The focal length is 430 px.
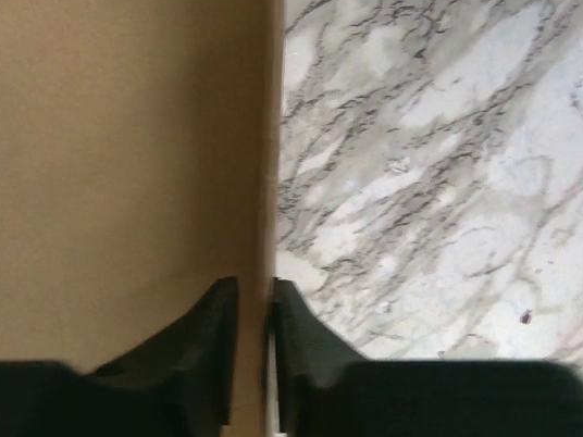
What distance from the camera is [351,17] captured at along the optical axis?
152 mm

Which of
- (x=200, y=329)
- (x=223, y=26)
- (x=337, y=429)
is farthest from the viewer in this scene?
(x=223, y=26)

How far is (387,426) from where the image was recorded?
0.031 m

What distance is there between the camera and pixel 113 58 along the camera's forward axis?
125mm

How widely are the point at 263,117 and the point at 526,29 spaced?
121 millimetres

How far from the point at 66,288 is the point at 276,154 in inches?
3.40

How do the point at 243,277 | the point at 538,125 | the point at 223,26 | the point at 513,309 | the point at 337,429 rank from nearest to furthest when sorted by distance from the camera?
1. the point at 337,429
2. the point at 223,26
3. the point at 243,277
4. the point at 538,125
5. the point at 513,309

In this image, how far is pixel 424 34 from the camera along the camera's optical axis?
16.5 centimetres

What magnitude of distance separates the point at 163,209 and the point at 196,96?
0.039 m

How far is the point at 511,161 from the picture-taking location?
0.204 metres

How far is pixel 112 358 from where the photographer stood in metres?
0.154

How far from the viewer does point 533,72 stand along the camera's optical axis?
7.55 inches

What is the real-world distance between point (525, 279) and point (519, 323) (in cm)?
3.0

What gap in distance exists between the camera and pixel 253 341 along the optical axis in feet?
0.568

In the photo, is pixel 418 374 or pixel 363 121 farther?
pixel 363 121

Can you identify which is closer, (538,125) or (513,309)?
(538,125)

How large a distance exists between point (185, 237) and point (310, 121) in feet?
0.204

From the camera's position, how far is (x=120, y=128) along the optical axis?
0.132m

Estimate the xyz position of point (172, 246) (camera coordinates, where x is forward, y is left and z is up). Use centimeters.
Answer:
(15.0, 4.2, -1.0)

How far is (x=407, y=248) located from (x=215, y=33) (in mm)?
122

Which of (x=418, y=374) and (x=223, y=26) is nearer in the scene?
(x=418, y=374)

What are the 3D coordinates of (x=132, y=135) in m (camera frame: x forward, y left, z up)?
(0.134, 0.050, 0.026)

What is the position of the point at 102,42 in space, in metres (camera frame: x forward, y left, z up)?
(0.123, 0.055, 0.051)
